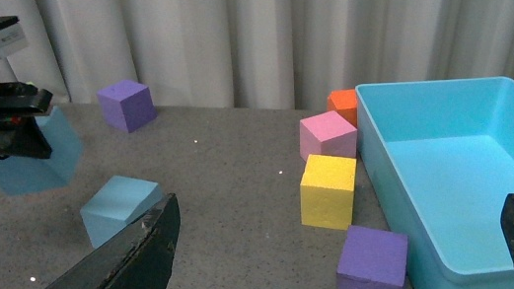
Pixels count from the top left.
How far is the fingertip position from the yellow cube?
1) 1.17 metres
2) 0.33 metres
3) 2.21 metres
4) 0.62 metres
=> 2
